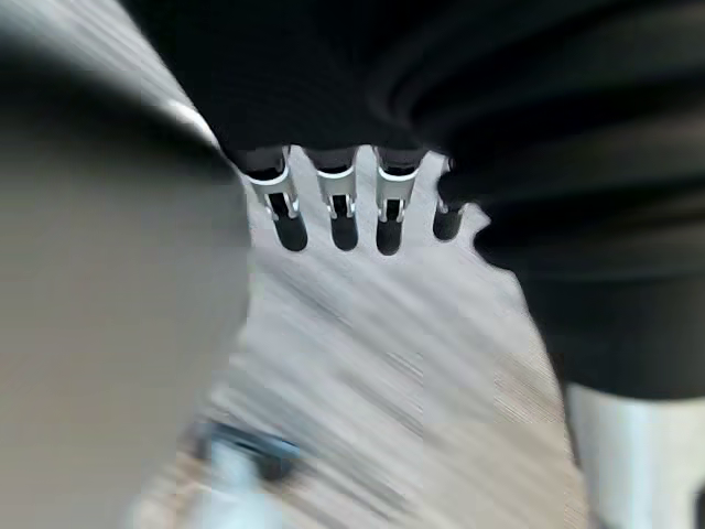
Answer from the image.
| the point at <187, 76> observed depth | 6.9 cm |
| camera depth of the point at <353, 265> | 52.5 cm |
| the point at <324, 236> compared to the point at <117, 391>, nearer | The point at <117, 391> |
| the point at <253, 360> vs the point at <589, 429> nearer | The point at <589, 429> |
| the point at <114, 293> camera range | 6.9 cm |
| Distance (the point at <114, 293>, the point at <117, 391>) | 2.4 cm |
